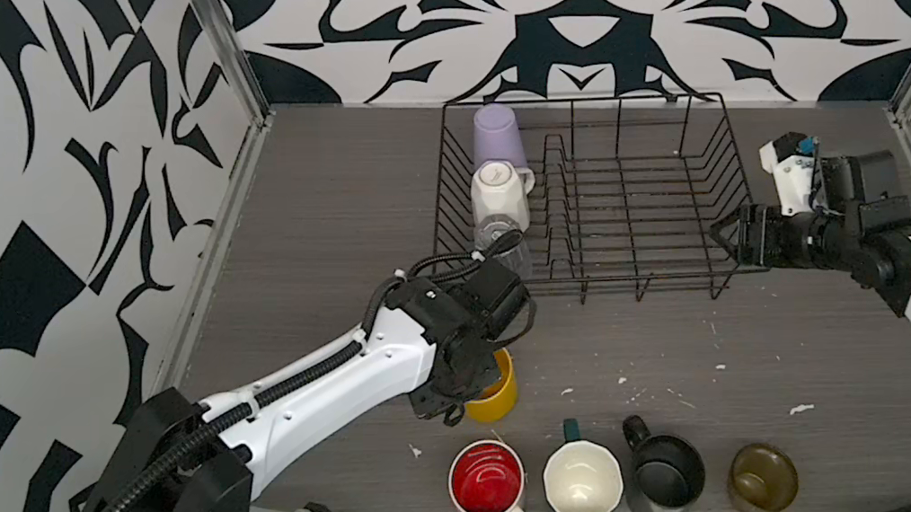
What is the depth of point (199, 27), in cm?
109.8
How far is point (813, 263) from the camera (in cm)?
69.2
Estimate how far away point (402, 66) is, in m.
1.215
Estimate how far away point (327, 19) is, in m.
1.137
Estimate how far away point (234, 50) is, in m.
1.165
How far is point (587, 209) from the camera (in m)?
1.067
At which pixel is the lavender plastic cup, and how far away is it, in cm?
(497, 128), 99.5 cm
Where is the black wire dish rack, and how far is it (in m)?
(630, 195), 1.080 m
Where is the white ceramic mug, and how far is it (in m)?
(496, 186), 0.951 m
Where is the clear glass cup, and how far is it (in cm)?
(488, 228), 93.9 cm
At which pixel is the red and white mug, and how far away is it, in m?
(485, 476), 0.815 m
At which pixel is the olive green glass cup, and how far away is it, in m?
(763, 476), 0.822 m
